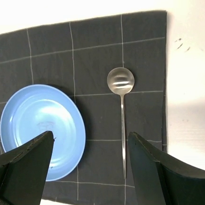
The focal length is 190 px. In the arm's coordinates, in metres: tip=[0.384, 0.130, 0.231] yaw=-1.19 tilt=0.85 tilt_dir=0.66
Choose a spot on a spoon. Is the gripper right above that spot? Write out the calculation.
Spoon: pixel (121, 94)
Where the gripper would land: (128, 115)
Offset right in the image ≈ -0.013 m
Offset up in the image ≈ 0.038 m
Image right, in the arm's axes = (cos(yaw), sin(yaw)) = (cos(-1.19), sin(-1.19)) = (0.372, -0.928)
Image up, in the arm's axes = (-sin(yaw), cos(yaw)) = (0.928, 0.372)
Move = offset right × image right + offset up × image up = -0.013 × (0.372, -0.928) + 0.038 × (0.928, 0.372) = (0.030, 0.026) m
Target = tip + move = (0.384, 0.130) + (0.030, 0.026) = (0.414, 0.156) m
Length of the move = √(0.030² + 0.026²) = 0.040 m
Lined up (within 0.02 m)? 0.040 ≥ 0.02, so no
